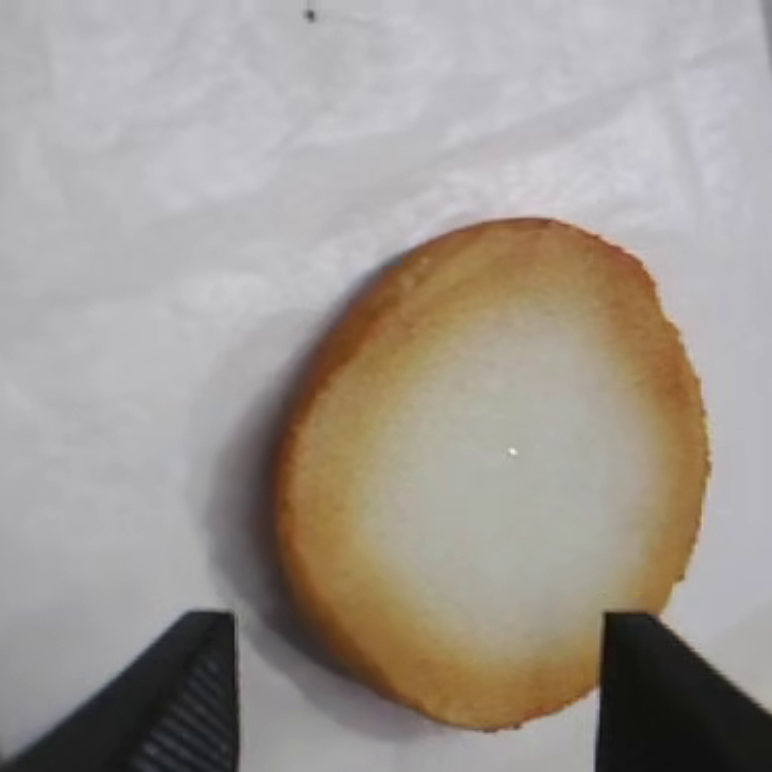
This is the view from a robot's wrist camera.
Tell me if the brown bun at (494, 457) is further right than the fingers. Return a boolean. True
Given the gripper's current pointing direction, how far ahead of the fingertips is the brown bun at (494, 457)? 7.6 cm in the pointing direction.
